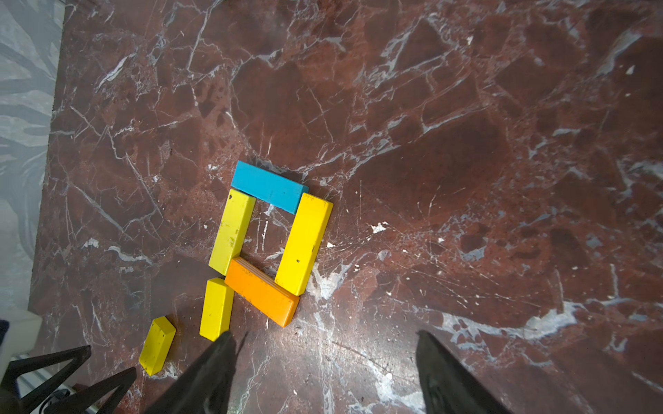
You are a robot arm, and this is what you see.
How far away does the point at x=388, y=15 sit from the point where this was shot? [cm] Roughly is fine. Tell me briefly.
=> 22 cm.
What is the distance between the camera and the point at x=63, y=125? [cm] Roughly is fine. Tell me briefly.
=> The point at x=63, y=125 sits about 47 cm away.
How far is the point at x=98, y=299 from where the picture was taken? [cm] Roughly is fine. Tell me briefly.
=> About 38 cm from the camera.
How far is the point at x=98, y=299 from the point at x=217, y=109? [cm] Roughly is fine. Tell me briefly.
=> Just about 36 cm.
